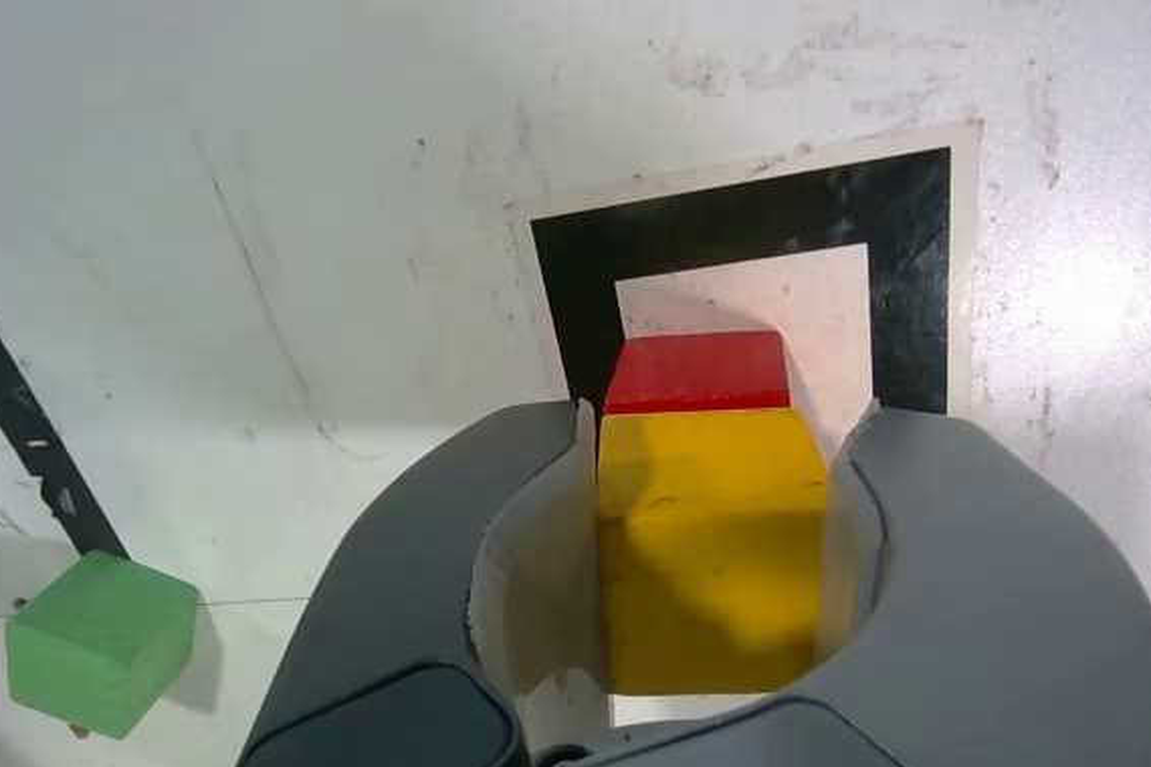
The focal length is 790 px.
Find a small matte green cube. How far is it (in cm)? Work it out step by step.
Position in the image: (99, 644)
Opposite edges: (65, 721), (129, 562)
Span in pixels = sqrt((129 - 65)^2 + (721 - 562)^2) = 171 px
True span ≈ 5.6 cm
Depth = focal length * true span / span in pixels = 790 * 5.6 / 171 = 25.9 cm
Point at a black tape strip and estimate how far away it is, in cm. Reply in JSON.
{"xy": [71, 515], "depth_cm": 27.0}
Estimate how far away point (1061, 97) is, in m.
0.165
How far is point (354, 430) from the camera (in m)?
0.235
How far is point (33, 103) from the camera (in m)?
0.199
